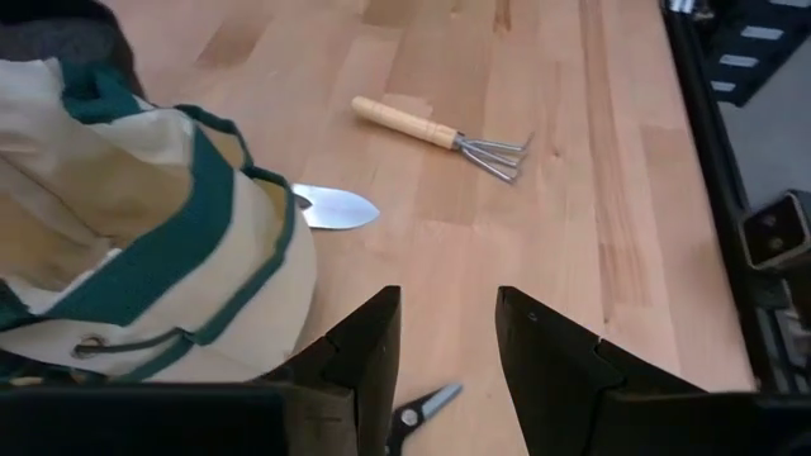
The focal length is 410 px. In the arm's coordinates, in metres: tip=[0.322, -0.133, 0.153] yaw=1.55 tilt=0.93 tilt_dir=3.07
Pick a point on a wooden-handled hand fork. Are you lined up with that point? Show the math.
Wooden-handled hand fork: pixel (485, 152)
Spot straight below the gripper: (407, 412)
Gap right in the picture ≈ 0.065 m
Gap up in the picture ≈ 0.204 m
Picture right, in the arm's axes = (cos(yaw), sin(yaw)) = (cos(1.55), sin(1.55)) = (0.021, 1.000)
Picture up, in the arm's axes = (-sin(yaw), cos(yaw)) = (-1.000, 0.021)
Move = gap right × picture right + gap up × picture up = 0.065 × (0.021, 1.000) + 0.204 × (-1.000, 0.021) = (-0.203, 0.069) m
New position = tip + move = (0.322, -0.133) + (-0.203, 0.069) = (0.119, -0.064) m
Length of the move = √((-0.203)² + 0.069²) = 0.214 m
Lined up (within 0.02 m)? 0.214 ≥ 0.02, so no
